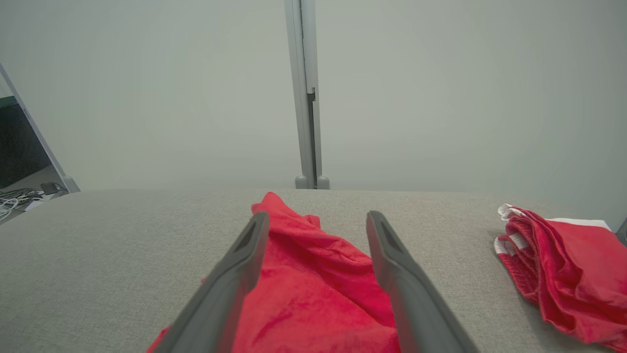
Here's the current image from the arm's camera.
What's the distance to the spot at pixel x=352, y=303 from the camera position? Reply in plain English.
Along the camera's viewing axis, the spot at pixel x=352, y=303 is 20.2cm out.
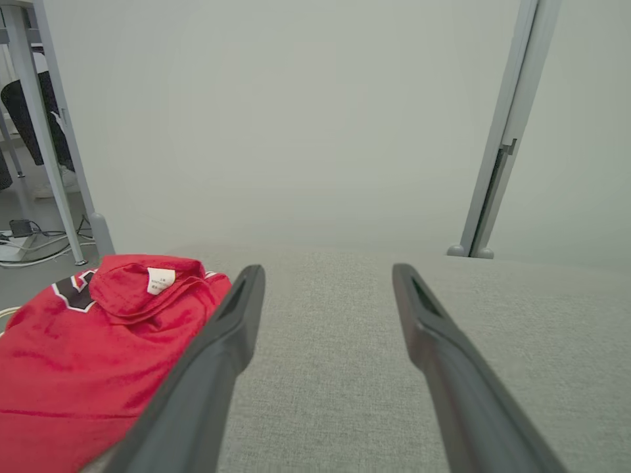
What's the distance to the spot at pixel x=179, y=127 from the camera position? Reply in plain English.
Along the camera's viewing axis, the spot at pixel x=179, y=127 is 78.8cm out.
